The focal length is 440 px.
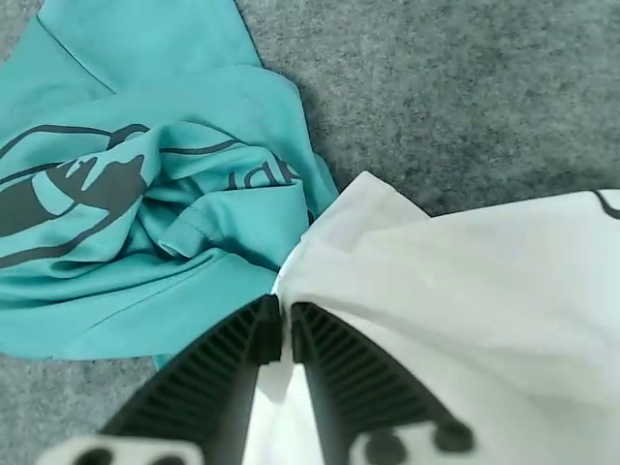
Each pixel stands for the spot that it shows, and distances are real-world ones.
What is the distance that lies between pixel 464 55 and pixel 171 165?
12.4 cm

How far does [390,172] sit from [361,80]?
3.9 centimetres

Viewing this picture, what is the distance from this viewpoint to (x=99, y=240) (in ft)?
0.596

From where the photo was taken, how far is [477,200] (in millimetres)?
180

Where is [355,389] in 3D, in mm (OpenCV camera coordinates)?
(11, 34, 92)

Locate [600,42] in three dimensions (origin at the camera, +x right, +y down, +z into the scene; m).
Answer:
(0.111, -0.069, 0.163)

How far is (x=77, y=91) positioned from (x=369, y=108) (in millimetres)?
130

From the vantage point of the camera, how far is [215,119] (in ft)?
0.612

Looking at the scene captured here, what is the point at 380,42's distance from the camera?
0.174 m

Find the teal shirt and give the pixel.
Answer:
[146, 194]

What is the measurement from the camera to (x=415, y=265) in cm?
15.6

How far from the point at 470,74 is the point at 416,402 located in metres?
0.132

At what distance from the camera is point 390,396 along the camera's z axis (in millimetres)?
88

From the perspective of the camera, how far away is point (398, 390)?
90 mm

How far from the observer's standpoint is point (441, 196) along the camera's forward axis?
0.182m
